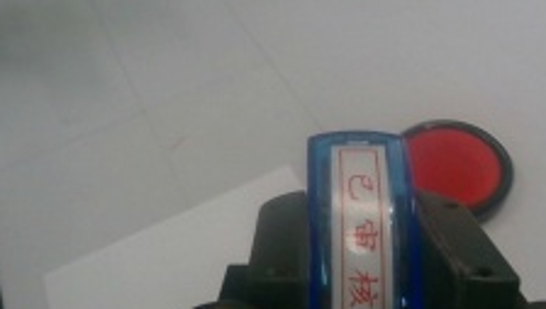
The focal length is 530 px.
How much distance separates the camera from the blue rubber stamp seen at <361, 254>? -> 9.2 cm
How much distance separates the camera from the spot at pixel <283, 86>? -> 35.9 cm
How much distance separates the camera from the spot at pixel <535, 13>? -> 37.3 cm
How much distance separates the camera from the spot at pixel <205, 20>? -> 41.9 cm
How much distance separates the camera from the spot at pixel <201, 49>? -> 39.6 cm
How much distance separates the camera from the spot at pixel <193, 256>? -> 28.1 cm
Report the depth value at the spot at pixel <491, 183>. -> 26.9 cm
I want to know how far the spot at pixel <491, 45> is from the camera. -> 35.8 cm
